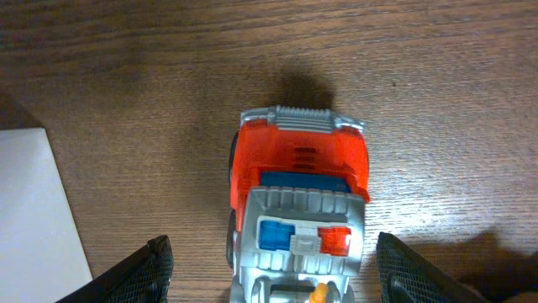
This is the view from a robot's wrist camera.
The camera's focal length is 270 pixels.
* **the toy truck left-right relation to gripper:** Right
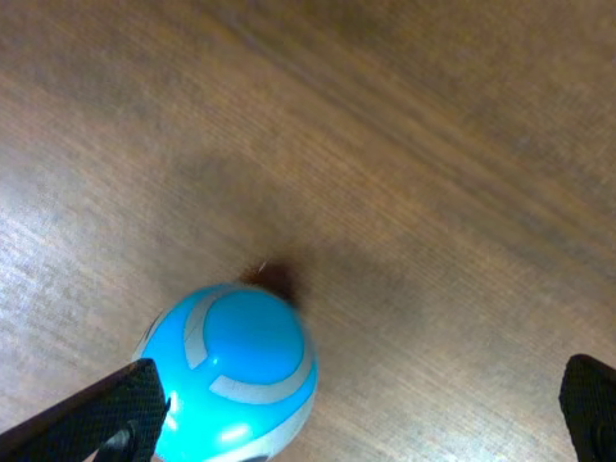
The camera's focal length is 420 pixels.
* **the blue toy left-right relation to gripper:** Left
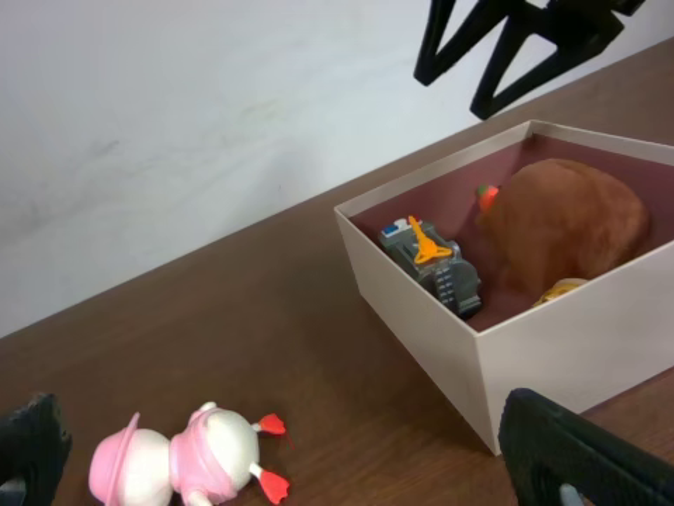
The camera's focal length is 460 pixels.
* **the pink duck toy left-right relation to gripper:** Left
